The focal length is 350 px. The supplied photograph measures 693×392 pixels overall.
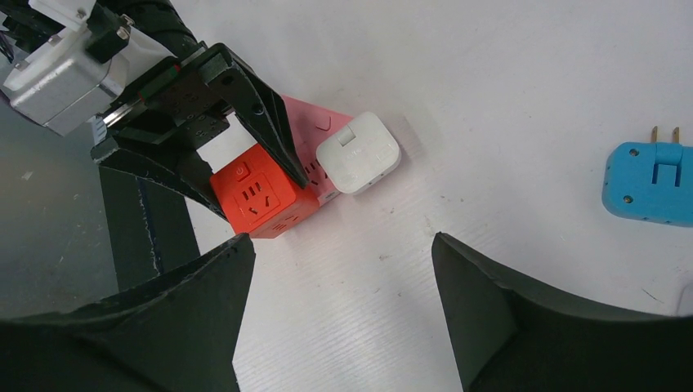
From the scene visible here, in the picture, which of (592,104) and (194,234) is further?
(194,234)

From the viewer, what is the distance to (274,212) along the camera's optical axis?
278 mm

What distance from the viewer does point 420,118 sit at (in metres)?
0.34

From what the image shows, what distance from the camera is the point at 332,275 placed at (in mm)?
332

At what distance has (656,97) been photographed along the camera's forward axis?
27.1cm

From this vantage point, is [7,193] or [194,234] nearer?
[194,234]

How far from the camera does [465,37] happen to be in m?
0.34

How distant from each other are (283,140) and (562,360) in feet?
0.82

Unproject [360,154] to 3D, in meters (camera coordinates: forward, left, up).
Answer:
(0.308, -0.012, 0.039)

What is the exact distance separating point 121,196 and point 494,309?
1.669ft

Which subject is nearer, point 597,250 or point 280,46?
point 597,250

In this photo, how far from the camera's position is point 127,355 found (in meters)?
0.06

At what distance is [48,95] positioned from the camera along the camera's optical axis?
0.16m

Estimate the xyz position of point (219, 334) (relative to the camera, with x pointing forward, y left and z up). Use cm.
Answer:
(11.0, 4.0, -4.2)

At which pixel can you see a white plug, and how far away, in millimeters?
(359, 153), 308 millimeters

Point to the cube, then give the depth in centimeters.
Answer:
(261, 198), 28.0 centimeters

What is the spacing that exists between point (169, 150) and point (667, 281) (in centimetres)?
37.1

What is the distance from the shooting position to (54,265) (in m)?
0.48

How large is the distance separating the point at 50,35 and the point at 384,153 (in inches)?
8.88
